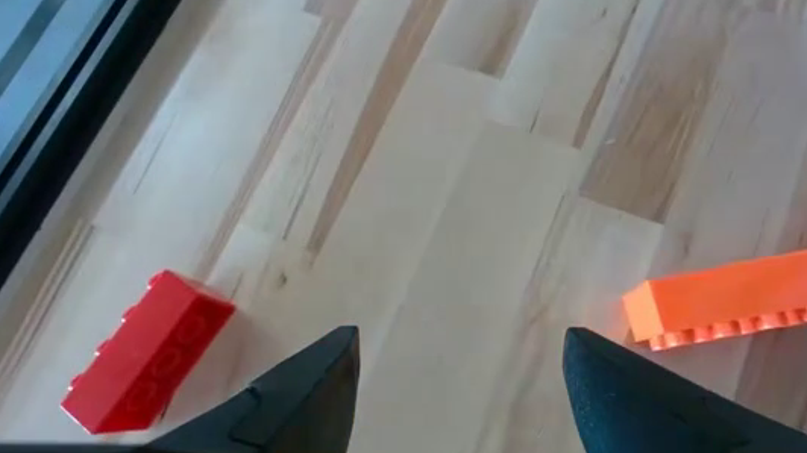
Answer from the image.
For the jaws to reach the red block @ (120,396), they need to travel 125 mm to the left, 53 mm down and 58 mm forward.
In the left-right direction, the orange block @ (747,297) is displaced from the claw by 99 mm to the right.
